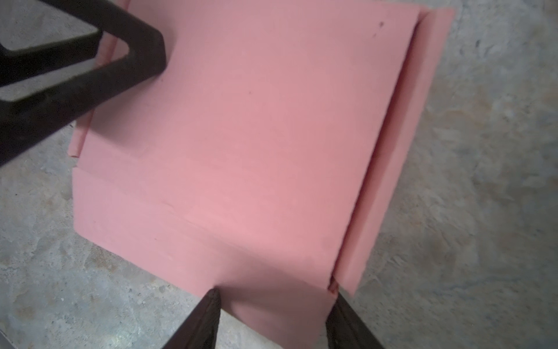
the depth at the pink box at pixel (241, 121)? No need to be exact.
About 83 millimeters from the camera.

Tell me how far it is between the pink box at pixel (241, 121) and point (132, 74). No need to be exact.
I get 49 millimeters.

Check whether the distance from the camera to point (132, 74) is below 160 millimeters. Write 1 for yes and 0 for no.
1

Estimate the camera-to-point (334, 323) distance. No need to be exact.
I'd estimate 78 millimeters.

